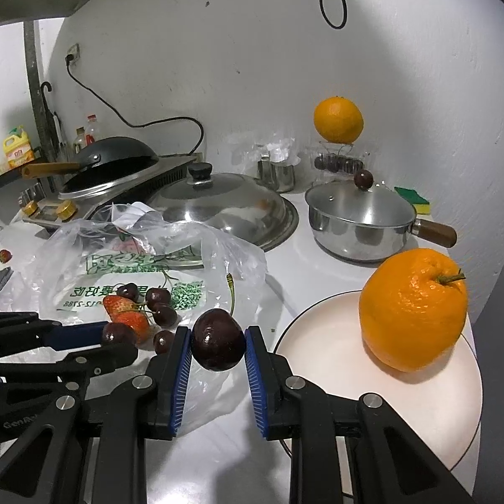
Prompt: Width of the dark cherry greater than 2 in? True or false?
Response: False

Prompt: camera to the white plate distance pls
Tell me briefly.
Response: Maybe 7.9 in.

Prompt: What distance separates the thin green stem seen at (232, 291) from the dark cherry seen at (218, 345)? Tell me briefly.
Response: It comes to 4.4 in.

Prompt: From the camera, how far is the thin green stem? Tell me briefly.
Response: The depth is 8.5 in.

